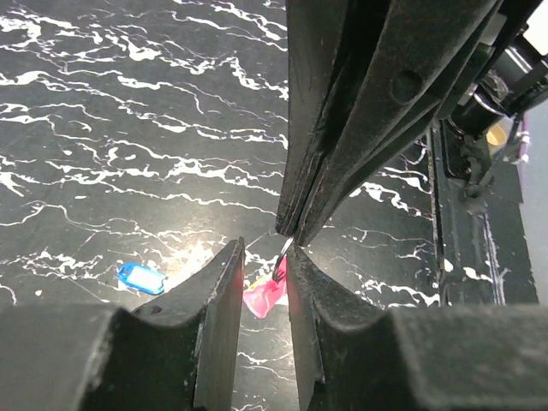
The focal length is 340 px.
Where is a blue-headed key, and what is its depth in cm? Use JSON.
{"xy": [141, 277], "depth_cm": 32.9}
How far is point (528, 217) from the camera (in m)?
0.448
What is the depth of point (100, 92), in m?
0.415
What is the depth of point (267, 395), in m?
0.310
